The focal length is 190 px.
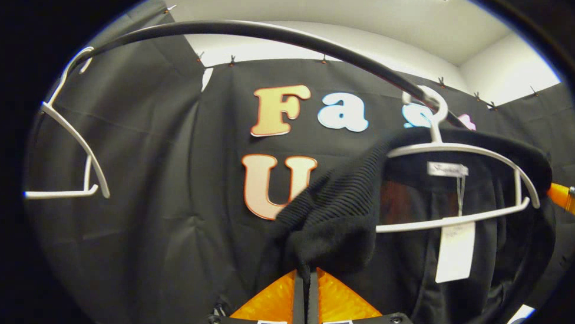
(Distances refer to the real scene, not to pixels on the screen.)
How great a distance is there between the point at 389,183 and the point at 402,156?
0.03 m

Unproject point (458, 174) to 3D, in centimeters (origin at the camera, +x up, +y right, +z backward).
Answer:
(-0.7, 17.7, -13.7)

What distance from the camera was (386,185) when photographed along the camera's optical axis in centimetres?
16.8

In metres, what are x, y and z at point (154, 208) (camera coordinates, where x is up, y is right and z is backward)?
(-0.182, -0.528, -0.583)

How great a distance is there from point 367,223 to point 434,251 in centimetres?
10.8

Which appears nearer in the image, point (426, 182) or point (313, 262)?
point (313, 262)

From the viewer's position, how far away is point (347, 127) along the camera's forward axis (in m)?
0.78

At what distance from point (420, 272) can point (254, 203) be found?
67.9 centimetres

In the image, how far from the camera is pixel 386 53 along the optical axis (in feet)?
3.29

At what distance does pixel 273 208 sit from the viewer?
71.7 centimetres

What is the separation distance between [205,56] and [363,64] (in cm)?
135.4

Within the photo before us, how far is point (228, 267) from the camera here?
2.560 ft

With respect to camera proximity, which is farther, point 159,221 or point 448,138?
point 159,221

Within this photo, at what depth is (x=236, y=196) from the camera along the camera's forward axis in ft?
2.64

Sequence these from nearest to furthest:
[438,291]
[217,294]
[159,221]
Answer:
1. [438,291]
2. [159,221]
3. [217,294]

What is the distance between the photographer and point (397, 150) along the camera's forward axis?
6.33 inches

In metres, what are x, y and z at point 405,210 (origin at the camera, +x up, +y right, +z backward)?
(-0.051, 0.115, -0.153)

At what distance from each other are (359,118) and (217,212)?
816 mm

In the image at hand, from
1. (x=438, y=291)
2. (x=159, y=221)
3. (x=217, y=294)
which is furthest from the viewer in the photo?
(x=217, y=294)

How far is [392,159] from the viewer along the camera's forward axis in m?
0.17

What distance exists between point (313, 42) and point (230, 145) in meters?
0.81

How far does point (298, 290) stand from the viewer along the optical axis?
89 mm

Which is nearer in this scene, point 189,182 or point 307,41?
point 307,41
